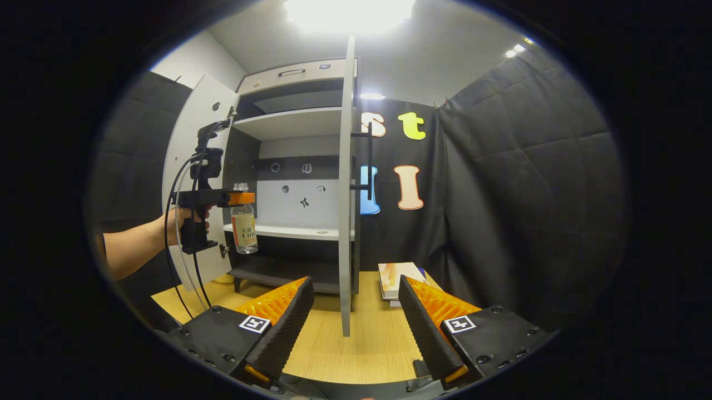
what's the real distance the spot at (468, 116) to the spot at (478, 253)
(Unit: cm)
94.0
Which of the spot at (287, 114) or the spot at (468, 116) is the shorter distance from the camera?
spot at (287, 114)
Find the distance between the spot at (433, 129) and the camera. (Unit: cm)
114.4
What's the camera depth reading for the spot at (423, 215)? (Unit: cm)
107.8
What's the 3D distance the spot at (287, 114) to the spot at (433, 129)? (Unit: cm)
107.3
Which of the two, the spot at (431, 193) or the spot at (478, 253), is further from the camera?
spot at (431, 193)
